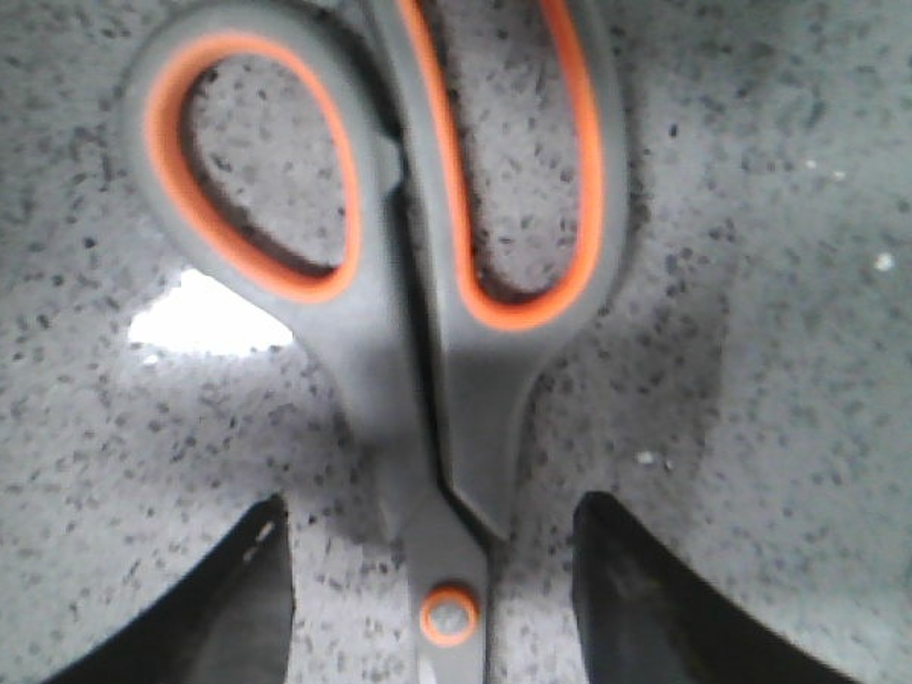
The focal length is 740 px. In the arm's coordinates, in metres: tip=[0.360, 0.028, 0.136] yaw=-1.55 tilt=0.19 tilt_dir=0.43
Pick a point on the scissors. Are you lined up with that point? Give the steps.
Scissors: at (433, 361)
Where the gripper would land: (440, 509)
Gap right in the image: about 0.000 m
Gap up in the image: about 0.027 m
Image right, in the arm's axes = (cos(yaw), sin(yaw)) = (cos(-1.55), sin(-1.55)) = (0.021, -1.000)
Image up, in the arm's axes = (-sin(yaw), cos(yaw)) = (1.000, 0.021)
Move = gap right * image right + gap up * image up = 0.000 * (0.021, -1.000) + 0.027 * (1.000, 0.021) = (0.027, 0.001) m
Target = tip + move = (0.360, 0.028) + (0.027, 0.001) = (0.387, 0.029) m
Length of the move = sqrt(0.027^2 + 0.001^2) = 0.027 m
Lined up (within 0.02 m)? 0.027 >= 0.02, so no
